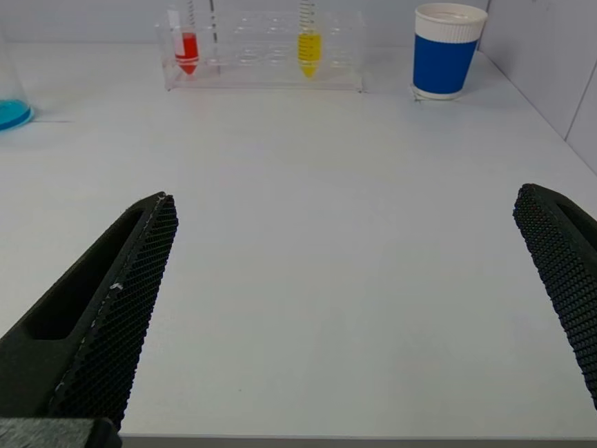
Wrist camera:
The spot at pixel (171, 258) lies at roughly 314 mm from the camera.
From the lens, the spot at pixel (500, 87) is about 555 mm away.
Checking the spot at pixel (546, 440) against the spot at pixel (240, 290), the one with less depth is the spot at pixel (546, 440).
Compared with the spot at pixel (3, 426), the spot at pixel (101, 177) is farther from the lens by 335 mm.
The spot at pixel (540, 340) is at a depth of 258 mm.
